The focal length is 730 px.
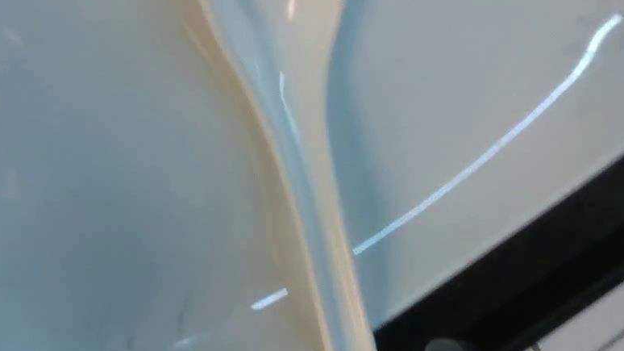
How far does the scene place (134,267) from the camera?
19.1cm

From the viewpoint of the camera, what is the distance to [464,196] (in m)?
0.221

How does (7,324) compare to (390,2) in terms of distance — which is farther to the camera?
(390,2)

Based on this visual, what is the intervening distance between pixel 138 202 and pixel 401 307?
8.5 cm

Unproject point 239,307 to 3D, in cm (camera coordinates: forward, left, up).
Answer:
(19.7, 2.0, -3.6)

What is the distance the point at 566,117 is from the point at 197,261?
118mm

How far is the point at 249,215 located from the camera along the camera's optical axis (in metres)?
0.201

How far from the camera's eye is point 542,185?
231 millimetres

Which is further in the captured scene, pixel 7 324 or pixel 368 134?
pixel 368 134

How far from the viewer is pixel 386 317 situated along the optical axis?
0.717 feet

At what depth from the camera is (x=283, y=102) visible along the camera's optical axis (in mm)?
203

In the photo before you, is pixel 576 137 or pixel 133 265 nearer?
pixel 133 265

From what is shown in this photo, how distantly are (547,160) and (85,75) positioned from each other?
0.139 meters

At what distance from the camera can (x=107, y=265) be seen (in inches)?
7.39

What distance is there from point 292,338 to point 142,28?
0.299 ft

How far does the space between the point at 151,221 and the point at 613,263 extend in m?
0.157

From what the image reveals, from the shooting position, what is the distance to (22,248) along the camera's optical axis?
0.178 meters

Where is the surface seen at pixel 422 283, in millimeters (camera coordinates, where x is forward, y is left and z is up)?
(222, -34, -33)

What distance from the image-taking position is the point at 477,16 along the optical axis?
0.717 feet

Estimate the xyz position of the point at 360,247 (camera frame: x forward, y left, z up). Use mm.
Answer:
(211, -14, -21)

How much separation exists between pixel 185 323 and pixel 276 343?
2.5 centimetres
